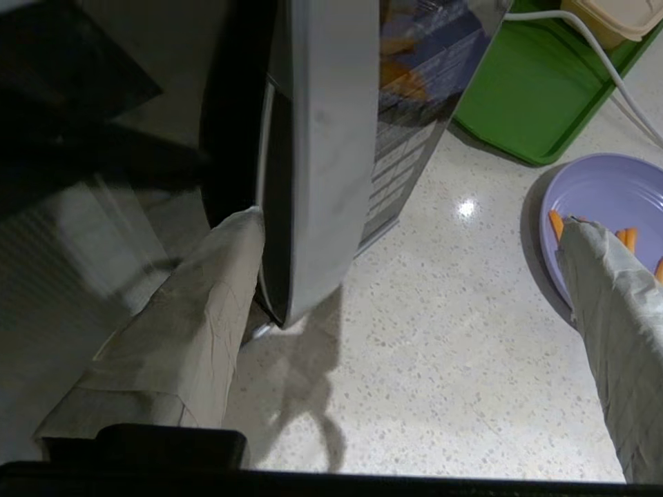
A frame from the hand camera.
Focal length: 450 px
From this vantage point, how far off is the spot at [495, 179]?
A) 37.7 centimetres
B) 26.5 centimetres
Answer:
A
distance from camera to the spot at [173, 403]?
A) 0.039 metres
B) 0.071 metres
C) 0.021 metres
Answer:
B
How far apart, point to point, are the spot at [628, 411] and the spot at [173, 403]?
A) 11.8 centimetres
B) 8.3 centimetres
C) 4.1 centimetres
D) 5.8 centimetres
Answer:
B
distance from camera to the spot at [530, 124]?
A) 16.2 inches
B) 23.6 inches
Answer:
A
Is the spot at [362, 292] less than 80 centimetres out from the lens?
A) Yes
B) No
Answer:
A
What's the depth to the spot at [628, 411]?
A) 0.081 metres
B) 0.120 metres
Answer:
A
